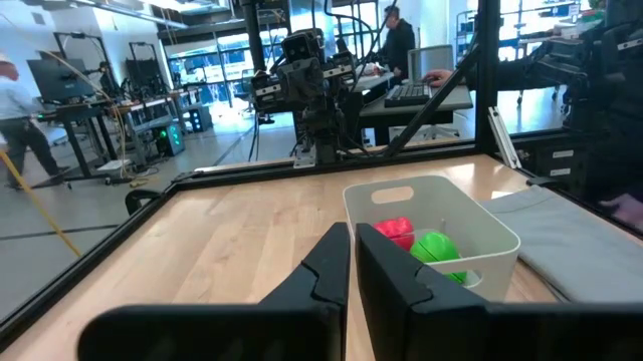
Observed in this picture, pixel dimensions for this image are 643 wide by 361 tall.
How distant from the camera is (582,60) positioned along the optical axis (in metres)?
0.739

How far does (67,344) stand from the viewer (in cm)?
34.8

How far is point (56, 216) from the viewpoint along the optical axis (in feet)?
9.747

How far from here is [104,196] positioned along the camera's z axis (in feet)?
10.860

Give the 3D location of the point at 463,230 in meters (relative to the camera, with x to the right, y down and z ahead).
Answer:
(0.166, 0.055, 0.386)

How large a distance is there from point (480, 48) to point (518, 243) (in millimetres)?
547

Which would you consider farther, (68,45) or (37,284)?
(68,45)

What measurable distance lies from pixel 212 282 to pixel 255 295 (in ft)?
0.234

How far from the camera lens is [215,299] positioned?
0.384 metres

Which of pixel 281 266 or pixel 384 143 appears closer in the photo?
pixel 281 266

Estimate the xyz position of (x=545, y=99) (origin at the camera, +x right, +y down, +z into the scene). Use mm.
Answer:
(2563, -978, 3736)

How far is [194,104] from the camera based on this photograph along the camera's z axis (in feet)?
14.674

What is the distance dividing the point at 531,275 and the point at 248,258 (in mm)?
348

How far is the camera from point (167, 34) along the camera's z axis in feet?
14.156

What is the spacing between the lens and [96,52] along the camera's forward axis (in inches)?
152.60

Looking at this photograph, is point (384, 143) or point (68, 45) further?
point (68, 45)

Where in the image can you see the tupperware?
(432, 226)

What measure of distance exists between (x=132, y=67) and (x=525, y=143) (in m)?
4.342
